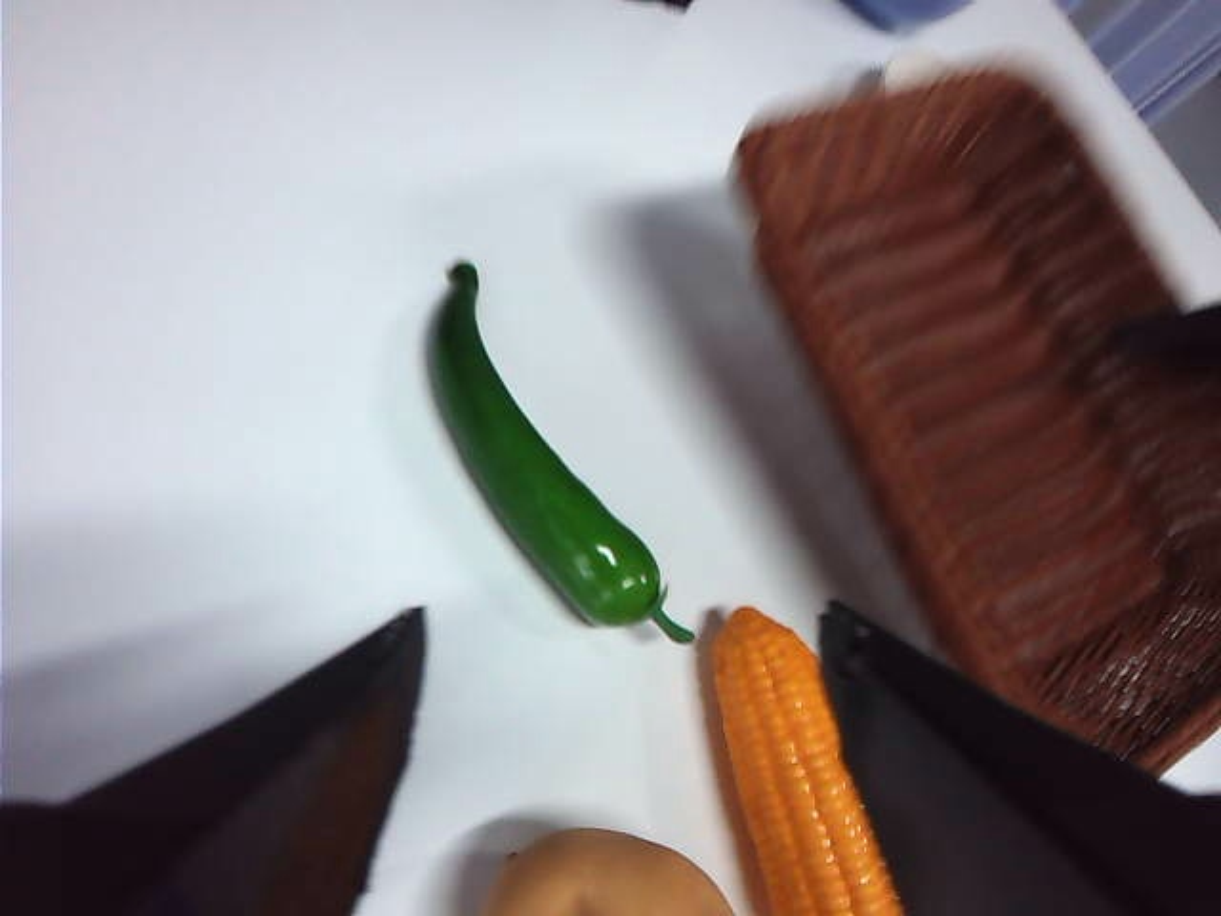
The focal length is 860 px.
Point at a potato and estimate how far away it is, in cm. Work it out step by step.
Pixel: (601, 880)
Opposite edges: (500, 872), (703, 872)
Size in the image = 703 - 500 = 203 px
Physical size ≈ 5.4 cm
Depth = focal length * physical size / size in the image = 860 * 5.4 / 203 = 22.9 cm
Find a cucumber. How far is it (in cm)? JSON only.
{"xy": [537, 479], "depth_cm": 30.7}
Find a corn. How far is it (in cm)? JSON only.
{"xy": [802, 783], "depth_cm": 27.9}
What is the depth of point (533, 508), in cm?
30.4
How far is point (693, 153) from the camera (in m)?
0.503
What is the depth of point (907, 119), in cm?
39.0
